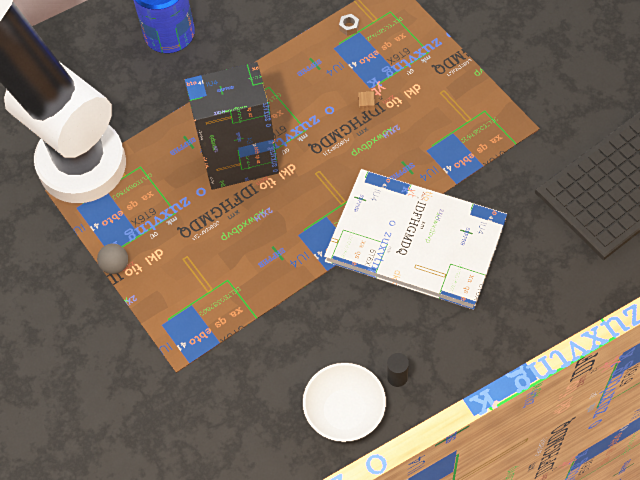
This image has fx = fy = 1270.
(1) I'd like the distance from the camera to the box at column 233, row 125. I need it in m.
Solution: 1.59 m
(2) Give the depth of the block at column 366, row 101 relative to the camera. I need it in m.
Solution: 1.75 m
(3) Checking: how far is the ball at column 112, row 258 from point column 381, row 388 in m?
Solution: 0.39 m
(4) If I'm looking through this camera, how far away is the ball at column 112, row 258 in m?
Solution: 1.63 m
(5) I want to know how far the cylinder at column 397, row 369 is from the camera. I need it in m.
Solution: 1.54 m
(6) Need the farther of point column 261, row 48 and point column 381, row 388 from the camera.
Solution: Point column 261, row 48
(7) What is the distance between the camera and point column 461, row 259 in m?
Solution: 1.63 m
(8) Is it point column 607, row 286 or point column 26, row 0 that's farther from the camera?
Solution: Point column 26, row 0
